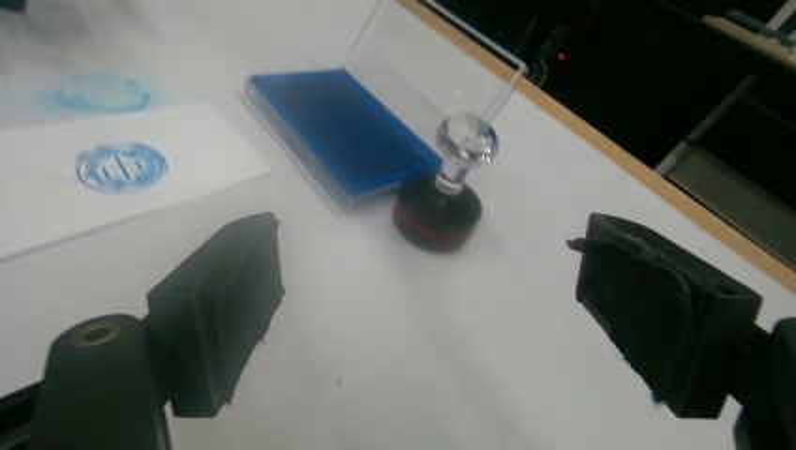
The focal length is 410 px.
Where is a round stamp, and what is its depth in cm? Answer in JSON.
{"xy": [121, 167], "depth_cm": 22.2}
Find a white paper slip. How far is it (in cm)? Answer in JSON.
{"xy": [94, 171], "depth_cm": 21.4}
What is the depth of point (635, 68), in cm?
159.1
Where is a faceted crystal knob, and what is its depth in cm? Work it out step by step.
Position in the image: (468, 143)
Opposite edges: (438, 131), (473, 166)
Apparent size = √((473 − 438)² + (166 − 131)²) = 49 px
Real size ≈ 2.6 cm
Depth = focal length × real size / apparent size = 410 × 2.6 / 49 = 21.8 cm
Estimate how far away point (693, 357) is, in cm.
6.5
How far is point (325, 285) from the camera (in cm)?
20.9
